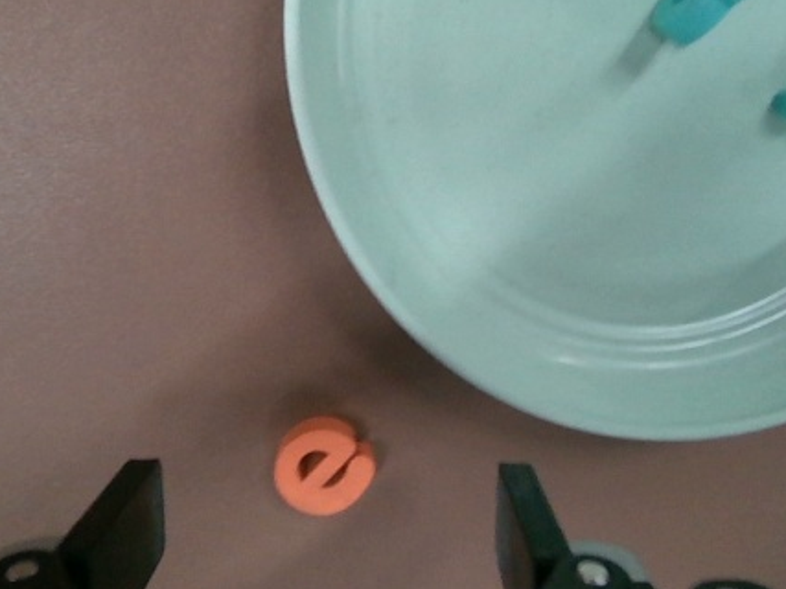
> What's the approach distance from the fingertips to the green plate at [488, 284]? Answer in metres. Leave out the unit.
0.027
> does the gripper need to shift left to line up with the green plate at [488, 284]
(yes/no)
no
